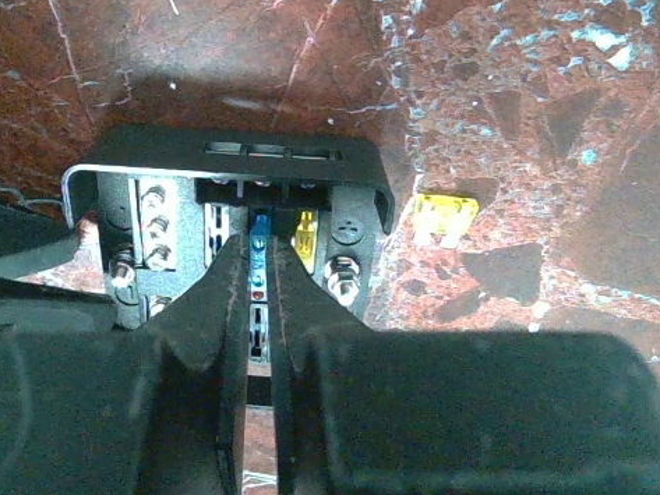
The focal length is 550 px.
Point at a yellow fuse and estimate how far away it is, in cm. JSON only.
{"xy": [445, 216], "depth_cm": 17.4}
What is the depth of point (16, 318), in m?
0.135
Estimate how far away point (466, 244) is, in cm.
18.1
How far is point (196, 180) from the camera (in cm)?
15.0
